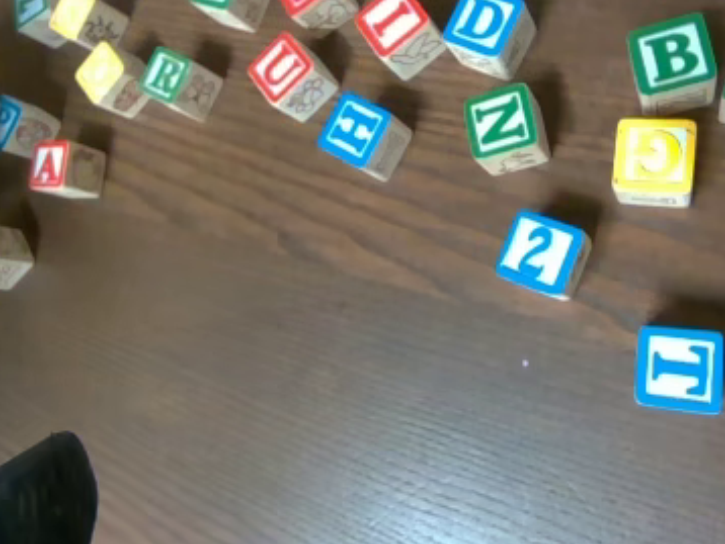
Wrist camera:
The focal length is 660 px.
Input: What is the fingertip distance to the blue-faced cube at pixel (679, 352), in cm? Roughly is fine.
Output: 19 cm
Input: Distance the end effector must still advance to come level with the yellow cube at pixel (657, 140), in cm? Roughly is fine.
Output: 18 cm
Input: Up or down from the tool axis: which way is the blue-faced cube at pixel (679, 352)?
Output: down
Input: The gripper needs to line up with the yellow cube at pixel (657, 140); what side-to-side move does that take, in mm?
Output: 101 mm to the right
